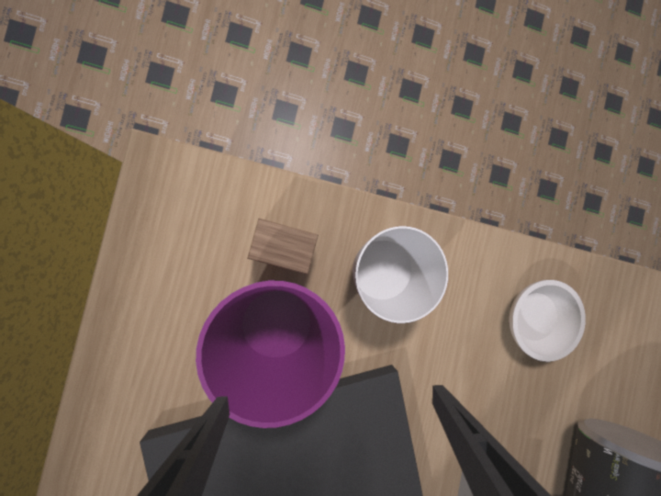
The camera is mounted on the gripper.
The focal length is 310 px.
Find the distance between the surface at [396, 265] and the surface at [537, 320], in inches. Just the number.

5.7

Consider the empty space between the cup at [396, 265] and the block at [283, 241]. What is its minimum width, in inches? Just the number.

1.2

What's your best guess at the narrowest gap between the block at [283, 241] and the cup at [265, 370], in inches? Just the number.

0.4

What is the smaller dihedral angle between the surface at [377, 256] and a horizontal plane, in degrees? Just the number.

0

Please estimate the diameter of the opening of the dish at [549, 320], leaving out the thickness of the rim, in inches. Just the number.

2.4

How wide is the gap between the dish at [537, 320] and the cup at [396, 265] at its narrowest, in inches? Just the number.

3.5

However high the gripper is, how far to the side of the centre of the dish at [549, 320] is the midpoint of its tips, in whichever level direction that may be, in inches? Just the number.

8.3

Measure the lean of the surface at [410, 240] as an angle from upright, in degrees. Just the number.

10

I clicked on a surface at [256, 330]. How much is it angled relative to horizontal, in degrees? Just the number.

0

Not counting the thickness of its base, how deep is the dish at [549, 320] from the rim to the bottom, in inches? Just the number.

0.6

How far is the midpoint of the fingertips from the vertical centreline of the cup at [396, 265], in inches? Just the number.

2.9

